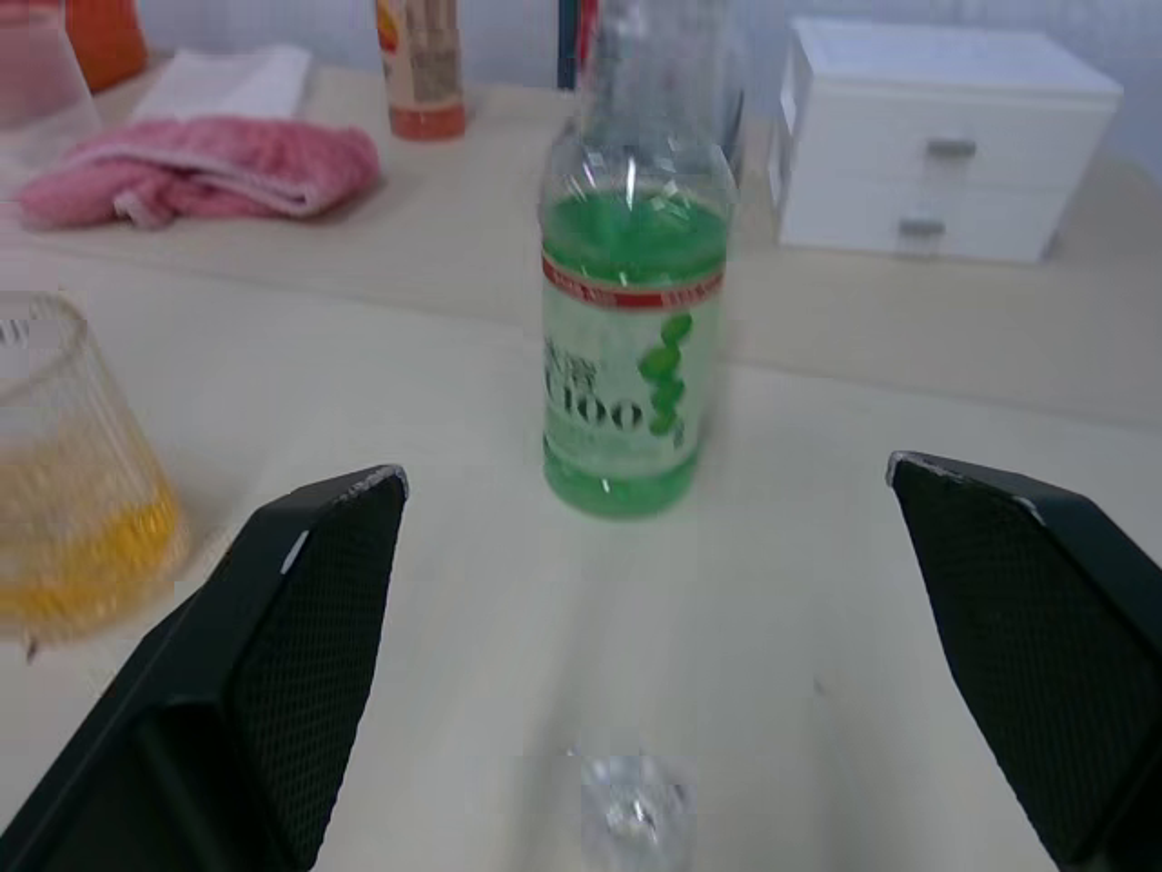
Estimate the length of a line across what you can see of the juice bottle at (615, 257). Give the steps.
Actual span ≈ 5.9 cm
Edge pixels: (541, 257), (727, 257)
Span in the image = 727 − 541 = 186 px
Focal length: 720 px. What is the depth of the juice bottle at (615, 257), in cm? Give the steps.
Depth = focal length × actual span ÷ span in the image = 720 × 5.9 ÷ 186 = 22.8 cm
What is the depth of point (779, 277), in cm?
42.2
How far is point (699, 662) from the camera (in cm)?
23.4
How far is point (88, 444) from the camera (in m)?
0.209
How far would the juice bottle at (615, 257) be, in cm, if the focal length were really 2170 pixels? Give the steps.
Depth = focal length × actual span ÷ span in the image = 2170 × 5.9 ÷ 186 = 68.8 cm
